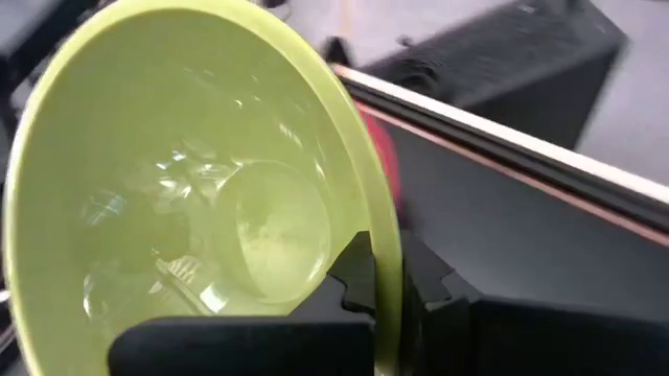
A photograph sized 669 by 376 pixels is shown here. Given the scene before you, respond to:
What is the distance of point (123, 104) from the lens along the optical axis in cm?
16.0

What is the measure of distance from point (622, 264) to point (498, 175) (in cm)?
13.8

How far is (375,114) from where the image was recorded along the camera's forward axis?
1.521 ft

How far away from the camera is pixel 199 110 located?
160 mm

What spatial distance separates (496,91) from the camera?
0.668 metres

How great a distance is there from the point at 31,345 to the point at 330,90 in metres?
0.181

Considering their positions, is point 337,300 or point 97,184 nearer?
point 337,300

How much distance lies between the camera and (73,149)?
16.6cm

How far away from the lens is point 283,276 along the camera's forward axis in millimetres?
163

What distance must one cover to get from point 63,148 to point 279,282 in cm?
12.4

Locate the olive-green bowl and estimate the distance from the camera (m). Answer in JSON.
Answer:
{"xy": [200, 198], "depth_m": 0.179}

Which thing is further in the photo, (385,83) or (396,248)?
(385,83)

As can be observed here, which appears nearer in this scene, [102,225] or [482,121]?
[102,225]

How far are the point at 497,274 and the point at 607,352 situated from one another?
1.137 feet

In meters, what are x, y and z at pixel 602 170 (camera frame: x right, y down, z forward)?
(0.272, -0.019, 0.341)

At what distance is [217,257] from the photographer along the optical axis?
0.177 meters

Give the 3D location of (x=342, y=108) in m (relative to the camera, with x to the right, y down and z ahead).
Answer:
(0.002, -0.022, 0.092)

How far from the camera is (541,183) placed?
36.7 cm
